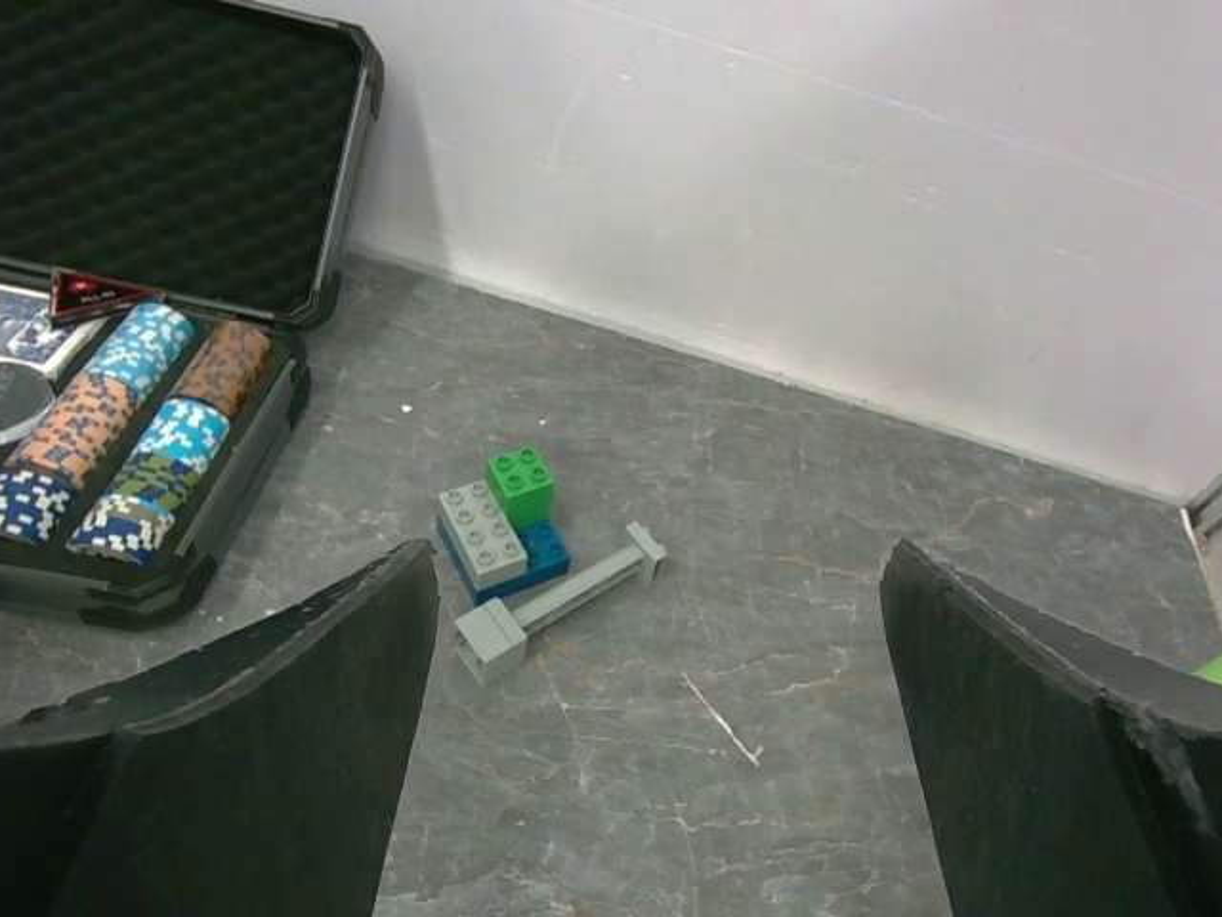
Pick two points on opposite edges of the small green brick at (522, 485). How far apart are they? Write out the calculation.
Physical size: about 4.7 cm
Edge pixels: (507, 453), (540, 520)
Apparent size = sqrt((540 - 507)^2 + (520 - 453)^2) = 75 px
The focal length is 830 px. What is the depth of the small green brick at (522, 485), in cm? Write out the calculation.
Distance = focal length * physical size / apparent size = 830 * 4.7 / 75 = 52.0 cm
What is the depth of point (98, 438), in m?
0.46
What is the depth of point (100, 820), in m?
0.06
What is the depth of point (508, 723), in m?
0.46
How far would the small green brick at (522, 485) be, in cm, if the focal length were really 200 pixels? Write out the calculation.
Distance = focal length * physical size / apparent size = 200 * 4.7 / 75 = 12.5 cm
